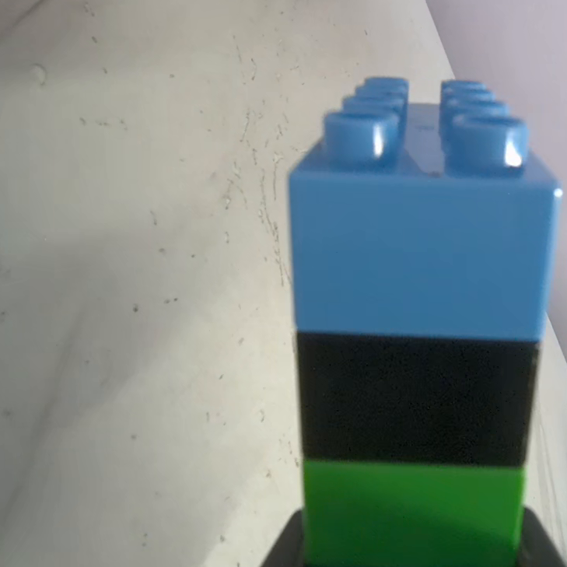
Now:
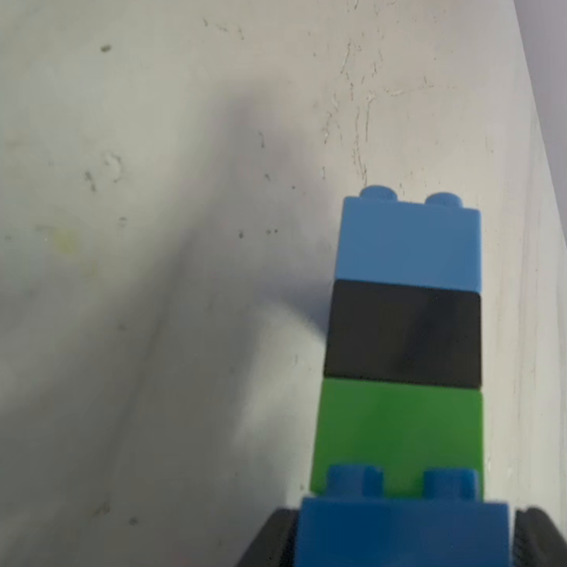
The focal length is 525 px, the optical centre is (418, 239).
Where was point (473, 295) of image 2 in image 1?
moved
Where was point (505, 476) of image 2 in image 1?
hidden
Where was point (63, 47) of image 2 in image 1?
out of view
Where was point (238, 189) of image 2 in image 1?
[129, 267]
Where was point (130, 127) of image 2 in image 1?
[5, 228]
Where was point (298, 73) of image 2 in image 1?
[190, 150]
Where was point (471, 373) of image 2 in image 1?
moved
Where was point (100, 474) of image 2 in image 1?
out of view
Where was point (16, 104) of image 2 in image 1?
out of view
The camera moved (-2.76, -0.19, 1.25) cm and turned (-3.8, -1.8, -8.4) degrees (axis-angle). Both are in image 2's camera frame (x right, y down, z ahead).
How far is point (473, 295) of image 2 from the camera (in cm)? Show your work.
Match in image 1: it moved, so can't triangulate
Estimated depth ≈ 11.0 cm
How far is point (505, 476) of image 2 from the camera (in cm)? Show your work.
Match in image 1: hidden, so can't triangulate
Estimated depth ≈ 29.2 cm
